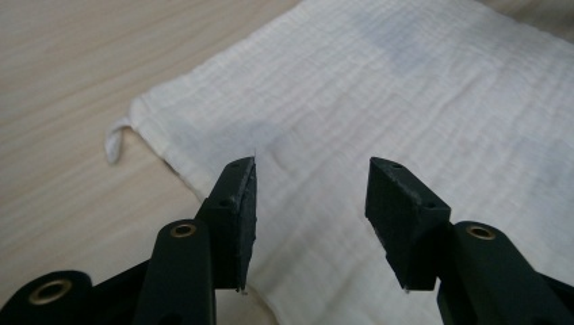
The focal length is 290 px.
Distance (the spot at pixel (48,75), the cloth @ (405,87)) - 249 mm.
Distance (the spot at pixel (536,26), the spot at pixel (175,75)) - 306 mm.
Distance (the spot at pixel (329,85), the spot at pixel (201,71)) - 92 mm.
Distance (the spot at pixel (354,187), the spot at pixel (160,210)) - 107 mm.
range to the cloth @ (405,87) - 210 mm.
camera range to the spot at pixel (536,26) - 255 mm.
